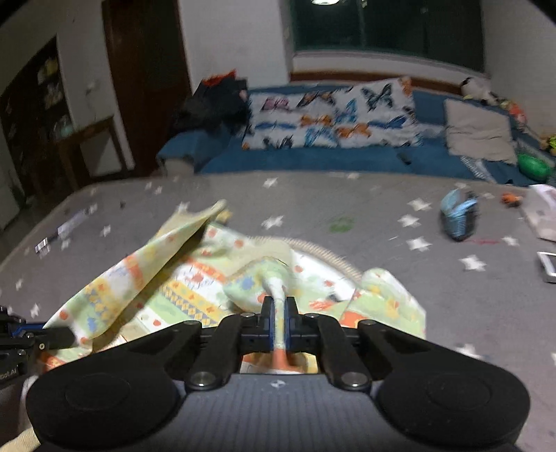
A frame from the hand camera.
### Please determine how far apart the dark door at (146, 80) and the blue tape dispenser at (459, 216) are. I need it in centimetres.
247 centimetres.

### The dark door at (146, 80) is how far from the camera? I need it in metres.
1.76 metres.

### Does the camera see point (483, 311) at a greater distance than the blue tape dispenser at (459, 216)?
No.

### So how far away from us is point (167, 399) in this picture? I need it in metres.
0.05 metres.

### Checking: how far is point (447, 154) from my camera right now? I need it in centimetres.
134 centimetres.

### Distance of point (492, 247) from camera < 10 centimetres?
No.

